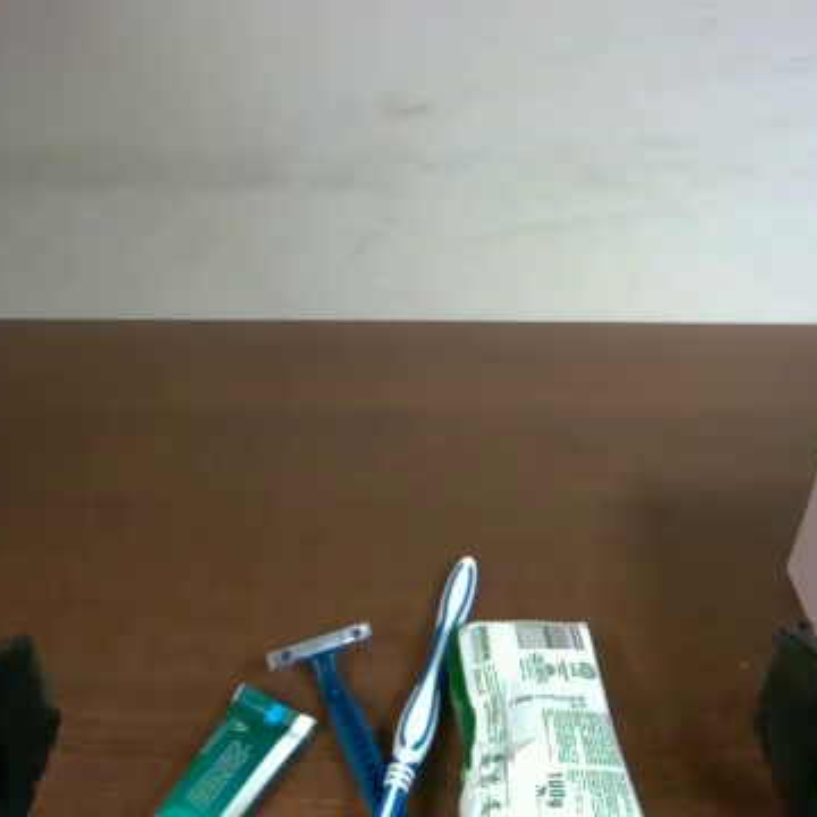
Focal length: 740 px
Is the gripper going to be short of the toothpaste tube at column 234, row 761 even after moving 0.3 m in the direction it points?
No.

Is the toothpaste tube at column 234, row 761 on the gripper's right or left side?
Left.

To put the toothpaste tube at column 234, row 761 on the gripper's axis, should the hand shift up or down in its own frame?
Down.

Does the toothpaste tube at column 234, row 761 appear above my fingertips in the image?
No.

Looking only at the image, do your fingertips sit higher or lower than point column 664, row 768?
Higher.

